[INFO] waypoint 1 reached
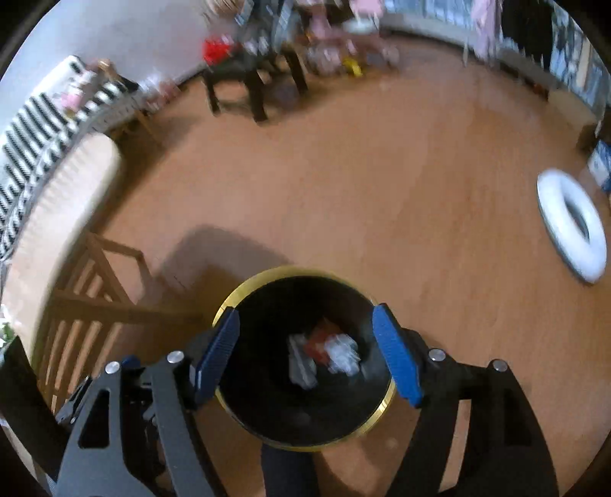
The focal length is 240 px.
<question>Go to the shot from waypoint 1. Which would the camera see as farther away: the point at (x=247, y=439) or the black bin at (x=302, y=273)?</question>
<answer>That would be the point at (x=247, y=439).</answer>
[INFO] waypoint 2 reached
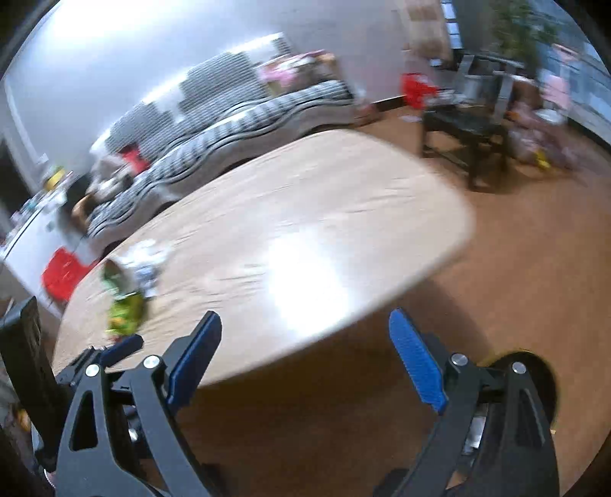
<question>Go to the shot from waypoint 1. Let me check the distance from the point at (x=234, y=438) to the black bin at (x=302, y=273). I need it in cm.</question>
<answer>That's roughly 47.5 cm.</answer>
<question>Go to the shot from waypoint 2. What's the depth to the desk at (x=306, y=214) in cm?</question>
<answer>Its depth is about 36.1 cm.</answer>
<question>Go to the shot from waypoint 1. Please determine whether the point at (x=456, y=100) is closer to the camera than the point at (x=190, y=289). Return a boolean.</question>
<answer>false</answer>
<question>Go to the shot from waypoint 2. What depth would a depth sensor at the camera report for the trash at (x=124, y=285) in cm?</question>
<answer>The trash at (x=124, y=285) sits about 32.0 cm away.</answer>
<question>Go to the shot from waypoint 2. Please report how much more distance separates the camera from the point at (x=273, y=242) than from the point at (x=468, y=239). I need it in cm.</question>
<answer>by 10.3 cm</answer>
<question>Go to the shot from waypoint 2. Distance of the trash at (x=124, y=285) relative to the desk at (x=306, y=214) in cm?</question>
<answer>About 34.5 cm.</answer>
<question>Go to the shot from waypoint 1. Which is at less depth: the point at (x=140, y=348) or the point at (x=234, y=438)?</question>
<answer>The point at (x=234, y=438) sits closer.</answer>
